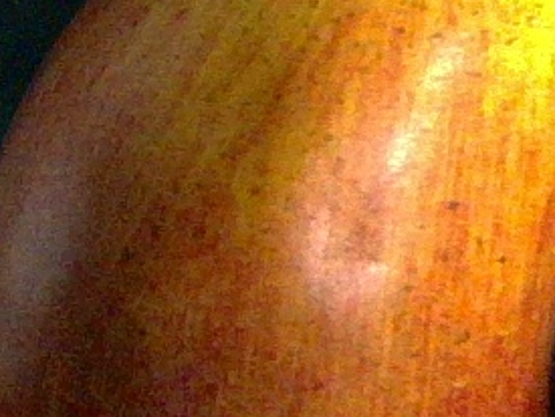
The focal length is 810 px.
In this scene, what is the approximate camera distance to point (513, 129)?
0.227 feet

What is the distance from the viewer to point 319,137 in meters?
0.06

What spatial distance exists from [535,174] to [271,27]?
0.03 metres

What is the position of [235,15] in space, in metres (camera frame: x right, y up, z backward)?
(-0.003, 0.016, -0.065)

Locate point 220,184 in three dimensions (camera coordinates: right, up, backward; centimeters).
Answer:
(-0.5, 0.2, -6.4)

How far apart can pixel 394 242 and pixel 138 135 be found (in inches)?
0.88

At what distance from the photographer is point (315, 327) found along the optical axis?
0.07m

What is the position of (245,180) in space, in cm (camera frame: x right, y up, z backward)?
(-0.3, 0.2, -6.4)

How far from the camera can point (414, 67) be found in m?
0.07

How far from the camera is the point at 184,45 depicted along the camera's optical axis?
0.07 meters

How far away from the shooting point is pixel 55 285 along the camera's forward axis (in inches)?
2.67

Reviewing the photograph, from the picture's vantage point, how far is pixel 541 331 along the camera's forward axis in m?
0.08

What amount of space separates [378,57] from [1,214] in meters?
0.04

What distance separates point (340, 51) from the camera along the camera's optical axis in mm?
64

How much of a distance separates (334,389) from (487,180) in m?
0.02

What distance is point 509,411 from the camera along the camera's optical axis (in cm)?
7.5
